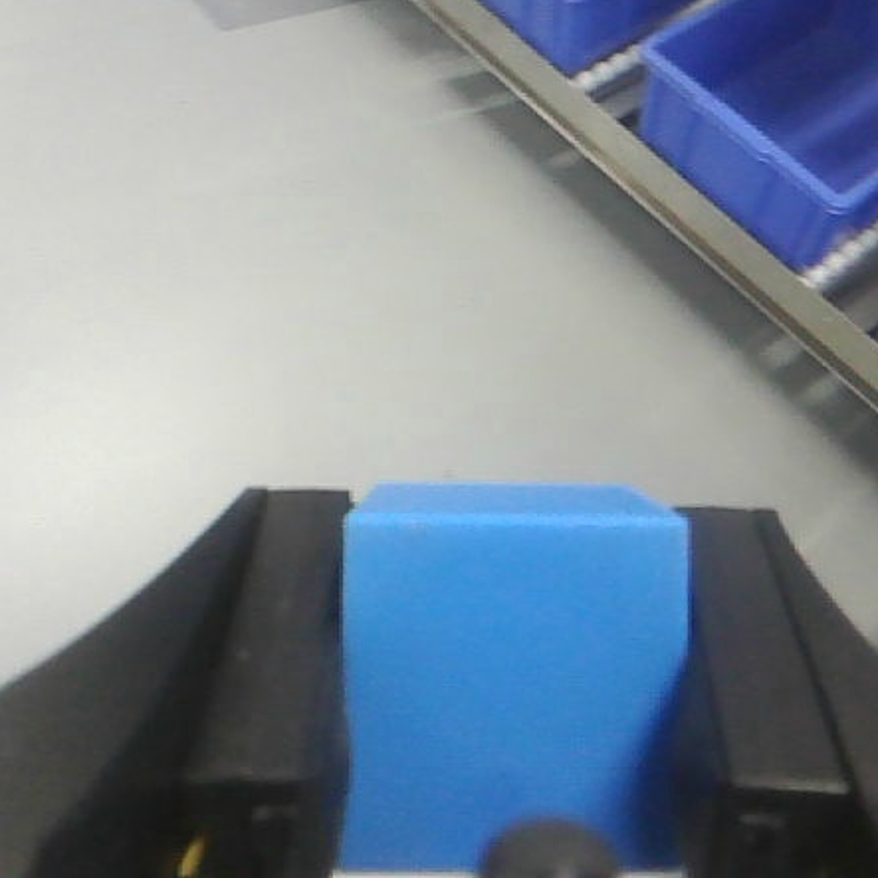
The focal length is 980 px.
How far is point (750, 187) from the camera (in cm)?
128.8
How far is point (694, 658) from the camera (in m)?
0.103
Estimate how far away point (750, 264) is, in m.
1.304
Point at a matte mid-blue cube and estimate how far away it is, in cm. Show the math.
Pixel: (516, 700)
Edge pixels: (513, 825), (521, 484)
Size in the image = sqrt((521 - 513)**2 + (825 - 484)**2) = 341 px
Real size ~ 3.8 cm
Depth = focal length * real size / size in the image = 980 * 3.8 / 341 = 10.9 cm
